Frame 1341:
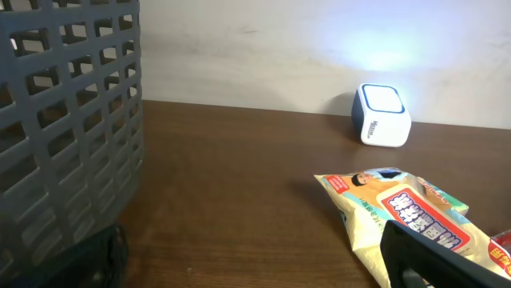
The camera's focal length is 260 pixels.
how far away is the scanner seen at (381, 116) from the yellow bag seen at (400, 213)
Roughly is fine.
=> 242mm
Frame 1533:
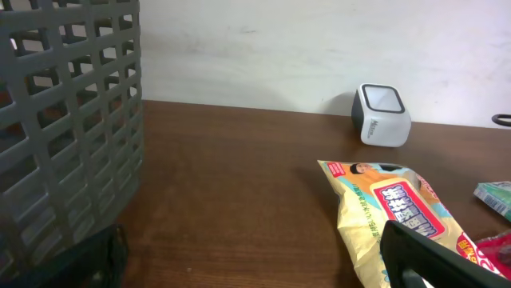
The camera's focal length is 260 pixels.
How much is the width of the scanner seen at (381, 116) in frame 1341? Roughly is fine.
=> 115mm
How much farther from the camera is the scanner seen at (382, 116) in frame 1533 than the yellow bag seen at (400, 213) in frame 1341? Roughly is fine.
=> 192mm
